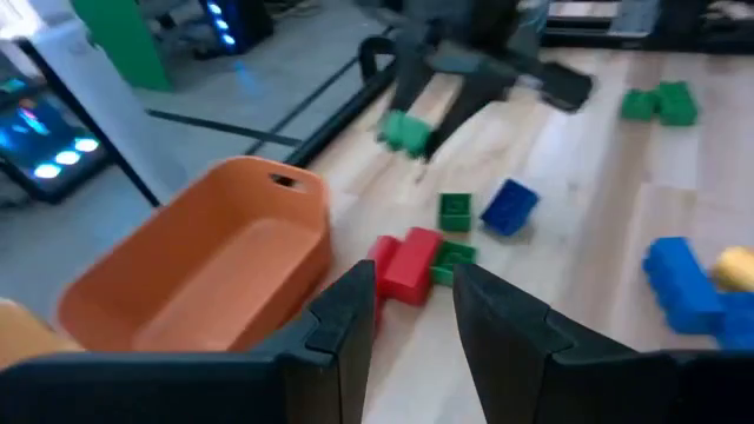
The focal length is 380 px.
(1) How far does the arm still need to advance before the fingertips are even with the orange bin at pixel column 205, row 280, in cm? Round it. Just the number.
Solution: 23
(2) Which way must you shift to be aligned with the blue block at pixel column 514, row 201: left or right?
Solution: right
(3) Tell me how much farther the gripper must advance to line up with the small yellow block at pixel column 734, row 266. Answer in cm. Round it. Just the number.
Solution: 15
